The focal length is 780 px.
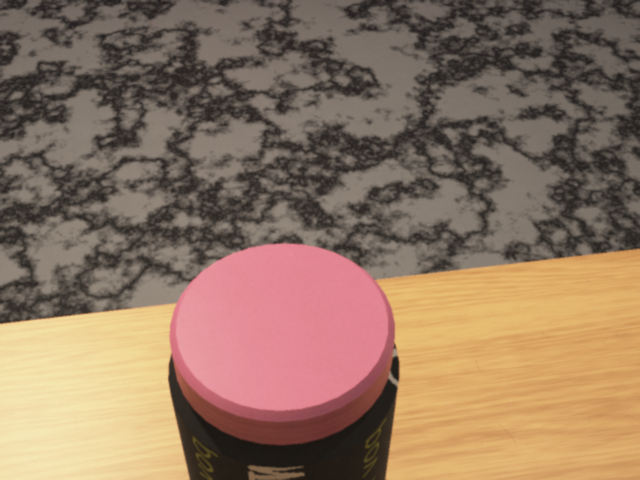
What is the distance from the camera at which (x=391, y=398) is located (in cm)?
21.9

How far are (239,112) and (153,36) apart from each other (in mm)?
339

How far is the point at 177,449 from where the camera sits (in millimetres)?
307

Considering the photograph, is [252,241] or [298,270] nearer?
[298,270]

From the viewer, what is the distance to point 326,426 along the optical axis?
0.200 meters

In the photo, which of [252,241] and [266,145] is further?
[266,145]

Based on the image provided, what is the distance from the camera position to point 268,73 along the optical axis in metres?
1.581

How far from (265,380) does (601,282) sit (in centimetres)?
22.6

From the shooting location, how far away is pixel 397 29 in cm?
170.5

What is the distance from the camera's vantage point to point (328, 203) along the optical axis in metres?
1.310

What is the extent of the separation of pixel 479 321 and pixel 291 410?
179 mm

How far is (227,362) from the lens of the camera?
203mm

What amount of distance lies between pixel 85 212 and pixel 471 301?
103.7cm

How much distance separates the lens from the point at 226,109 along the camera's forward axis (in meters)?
1.494

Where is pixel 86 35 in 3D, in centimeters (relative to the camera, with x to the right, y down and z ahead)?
(-50.0, -43.8, 167.7)

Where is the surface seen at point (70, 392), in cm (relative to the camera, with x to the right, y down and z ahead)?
(-10.4, 6.3, 32.5)

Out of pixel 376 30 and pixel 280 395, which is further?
pixel 376 30

